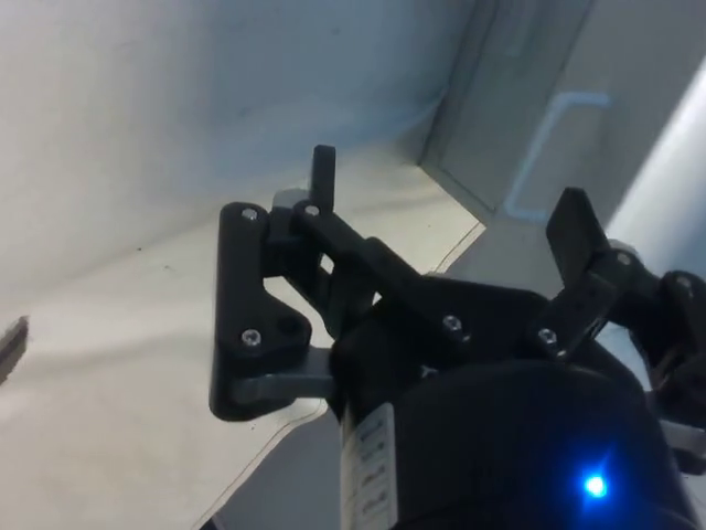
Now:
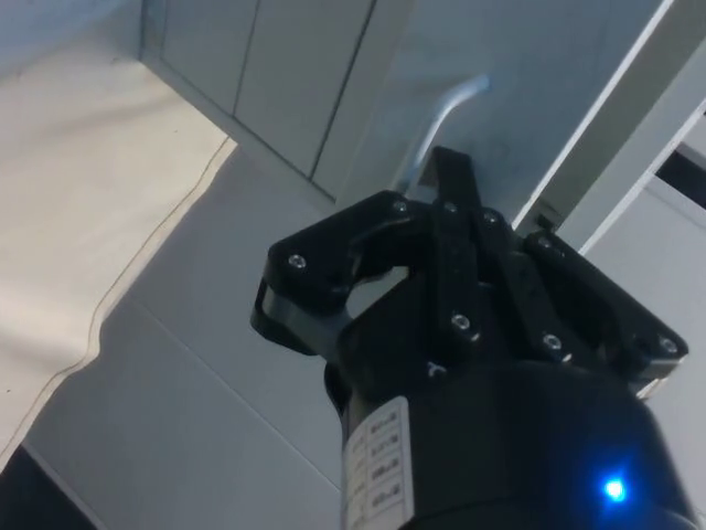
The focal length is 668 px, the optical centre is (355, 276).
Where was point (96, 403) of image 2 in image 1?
[279, 479]
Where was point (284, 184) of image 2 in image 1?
[532, 270]
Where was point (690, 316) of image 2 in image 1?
out of view
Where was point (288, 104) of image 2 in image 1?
[549, 202]
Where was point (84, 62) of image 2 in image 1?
[383, 162]
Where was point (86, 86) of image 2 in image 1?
[379, 181]
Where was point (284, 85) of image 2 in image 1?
[548, 187]
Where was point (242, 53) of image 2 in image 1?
[513, 161]
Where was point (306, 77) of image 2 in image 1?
[570, 181]
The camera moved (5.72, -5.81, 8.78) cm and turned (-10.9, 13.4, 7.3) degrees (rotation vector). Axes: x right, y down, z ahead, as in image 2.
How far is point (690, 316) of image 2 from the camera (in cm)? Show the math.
In image 1: out of view, so can't triangulate
Depth by eye ≈ 116.9 cm
